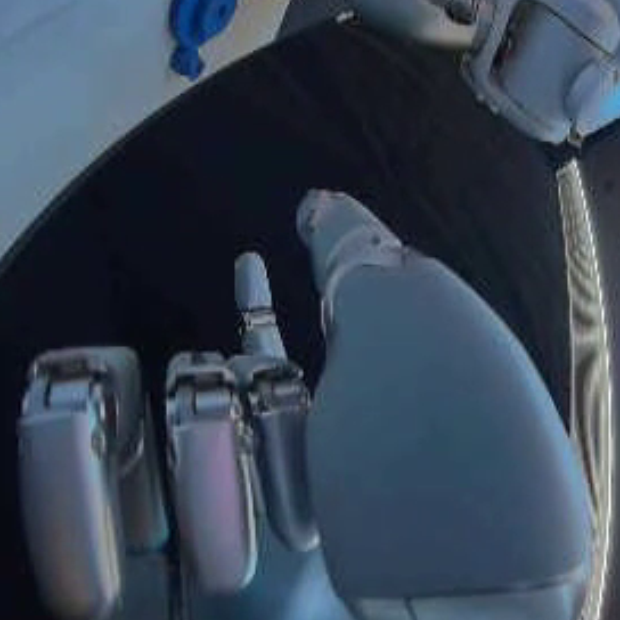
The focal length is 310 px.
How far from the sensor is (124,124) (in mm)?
205

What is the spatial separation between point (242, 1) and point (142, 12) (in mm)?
113

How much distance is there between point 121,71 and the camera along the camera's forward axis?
164mm

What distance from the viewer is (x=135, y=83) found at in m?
0.184

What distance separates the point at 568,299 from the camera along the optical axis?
149.6 cm

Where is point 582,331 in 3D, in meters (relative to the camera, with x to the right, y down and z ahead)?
(1.527, 0.086, 1.317)

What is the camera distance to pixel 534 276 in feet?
4.328

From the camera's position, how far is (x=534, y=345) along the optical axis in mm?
1160

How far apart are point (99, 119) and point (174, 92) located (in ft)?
0.265

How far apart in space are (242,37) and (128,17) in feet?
0.524

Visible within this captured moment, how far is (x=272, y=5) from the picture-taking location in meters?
0.263

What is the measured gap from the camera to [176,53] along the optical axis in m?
0.196

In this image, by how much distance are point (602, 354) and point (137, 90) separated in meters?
1.947

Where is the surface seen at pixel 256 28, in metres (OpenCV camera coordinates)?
(-0.060, -0.236, 0.275)

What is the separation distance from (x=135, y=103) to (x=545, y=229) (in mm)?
2137

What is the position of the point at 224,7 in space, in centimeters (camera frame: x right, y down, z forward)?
(-6.4, -17.3, 17.9)

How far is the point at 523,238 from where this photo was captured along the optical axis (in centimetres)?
135.3
